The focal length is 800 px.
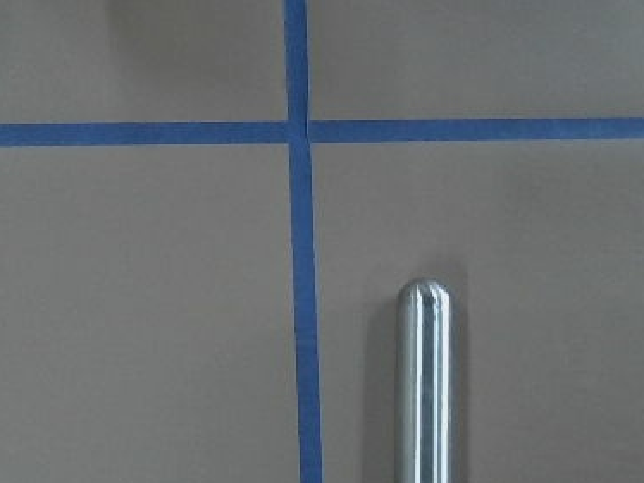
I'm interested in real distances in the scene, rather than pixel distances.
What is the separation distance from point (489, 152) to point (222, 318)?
14.1 centimetres

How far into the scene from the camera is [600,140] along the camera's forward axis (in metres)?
0.369

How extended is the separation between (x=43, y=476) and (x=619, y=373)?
257 millimetres

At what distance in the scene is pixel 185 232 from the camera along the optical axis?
34.7 centimetres

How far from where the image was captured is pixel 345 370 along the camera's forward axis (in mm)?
349

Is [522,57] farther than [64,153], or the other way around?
[522,57]

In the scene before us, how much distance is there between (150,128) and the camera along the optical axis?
13.73 inches

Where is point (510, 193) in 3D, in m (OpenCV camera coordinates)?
(0.085, -0.022, 0.363)

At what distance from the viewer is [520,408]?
35.6 centimetres

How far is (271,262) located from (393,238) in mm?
55

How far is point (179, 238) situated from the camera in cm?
34.6

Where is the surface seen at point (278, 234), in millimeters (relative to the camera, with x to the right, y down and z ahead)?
(-19, -3, 351)

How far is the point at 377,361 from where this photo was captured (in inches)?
13.80

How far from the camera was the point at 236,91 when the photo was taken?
1.161 ft

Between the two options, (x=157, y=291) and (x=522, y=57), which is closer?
(x=157, y=291)

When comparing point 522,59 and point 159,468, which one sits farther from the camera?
point 522,59

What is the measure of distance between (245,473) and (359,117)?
0.164m

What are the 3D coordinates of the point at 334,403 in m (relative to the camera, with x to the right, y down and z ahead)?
(0.006, 0.071, 0.347)

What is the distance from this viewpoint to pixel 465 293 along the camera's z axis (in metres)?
0.357

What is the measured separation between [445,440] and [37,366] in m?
0.177

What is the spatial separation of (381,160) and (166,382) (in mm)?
135
